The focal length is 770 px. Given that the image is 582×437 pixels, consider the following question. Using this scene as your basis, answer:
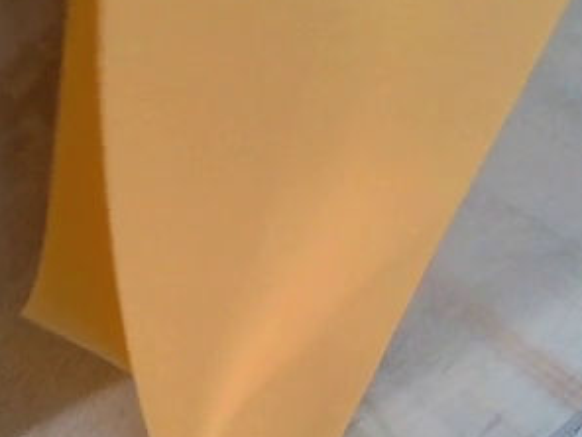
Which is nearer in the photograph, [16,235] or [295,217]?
[16,235]

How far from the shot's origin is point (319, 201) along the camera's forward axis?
113mm

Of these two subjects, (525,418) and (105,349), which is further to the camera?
(525,418)

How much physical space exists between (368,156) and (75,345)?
0.170ft

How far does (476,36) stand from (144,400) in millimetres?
73

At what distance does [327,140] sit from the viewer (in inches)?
4.14

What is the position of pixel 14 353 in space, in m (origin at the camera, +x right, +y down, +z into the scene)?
(-0.030, 0.015, 0.081)

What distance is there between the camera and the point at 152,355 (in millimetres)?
100

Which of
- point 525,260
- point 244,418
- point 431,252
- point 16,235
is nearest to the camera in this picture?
point 16,235

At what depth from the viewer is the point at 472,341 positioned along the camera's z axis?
0.235 metres

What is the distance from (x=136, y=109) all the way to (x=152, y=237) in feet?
0.059

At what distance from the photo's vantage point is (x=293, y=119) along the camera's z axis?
0.096 meters

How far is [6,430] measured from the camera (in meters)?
0.088

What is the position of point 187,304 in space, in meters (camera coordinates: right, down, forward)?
(-0.014, 0.011, 0.099)

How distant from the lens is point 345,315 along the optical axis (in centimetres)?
14.5

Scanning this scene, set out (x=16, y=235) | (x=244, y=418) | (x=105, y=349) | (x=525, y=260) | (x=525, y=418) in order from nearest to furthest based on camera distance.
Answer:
(x=16, y=235)
(x=105, y=349)
(x=244, y=418)
(x=525, y=260)
(x=525, y=418)

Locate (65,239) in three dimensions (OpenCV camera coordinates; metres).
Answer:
(-0.023, 0.002, 0.076)

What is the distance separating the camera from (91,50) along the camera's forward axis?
0.066 m

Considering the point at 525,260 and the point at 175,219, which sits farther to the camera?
the point at 525,260

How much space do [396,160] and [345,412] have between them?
7.5 centimetres

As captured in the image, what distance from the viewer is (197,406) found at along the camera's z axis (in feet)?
0.386

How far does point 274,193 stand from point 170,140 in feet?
0.080

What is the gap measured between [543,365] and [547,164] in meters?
0.199
